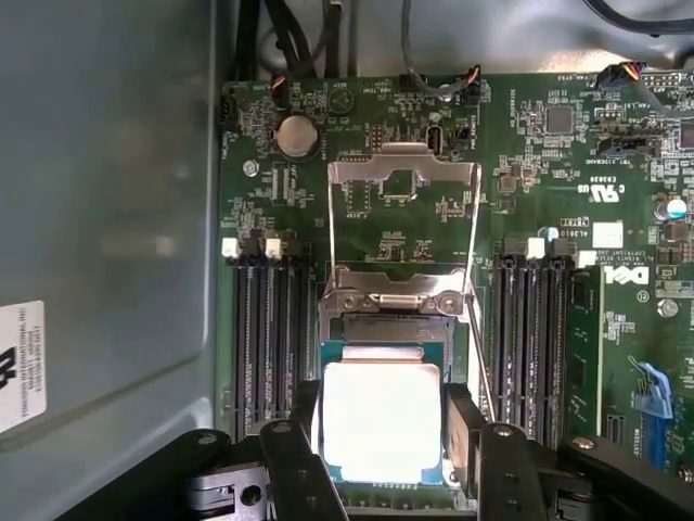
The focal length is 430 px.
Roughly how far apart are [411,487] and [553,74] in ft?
0.67

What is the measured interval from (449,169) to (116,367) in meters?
0.14

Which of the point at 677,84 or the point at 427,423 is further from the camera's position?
the point at 677,84

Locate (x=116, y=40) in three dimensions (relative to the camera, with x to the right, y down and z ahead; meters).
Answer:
(-0.073, -0.071, 0.134)

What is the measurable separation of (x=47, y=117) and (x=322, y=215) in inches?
4.76

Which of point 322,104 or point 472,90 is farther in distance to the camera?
point 322,104

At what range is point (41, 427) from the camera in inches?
4.39

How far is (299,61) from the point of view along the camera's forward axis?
0.22 m

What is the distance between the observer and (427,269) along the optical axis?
0.20 m

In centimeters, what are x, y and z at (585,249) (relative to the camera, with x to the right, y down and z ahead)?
(11.0, -0.8, 19.7)

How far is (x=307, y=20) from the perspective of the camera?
8.89 inches

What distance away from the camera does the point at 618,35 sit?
0.21 metres

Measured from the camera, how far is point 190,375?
192 millimetres

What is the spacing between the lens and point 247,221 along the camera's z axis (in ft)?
0.70

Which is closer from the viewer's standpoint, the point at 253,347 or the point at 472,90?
the point at 472,90

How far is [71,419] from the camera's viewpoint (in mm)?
122

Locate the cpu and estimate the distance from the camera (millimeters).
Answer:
(381,404), 153 millimeters

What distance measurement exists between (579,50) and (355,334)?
178 mm
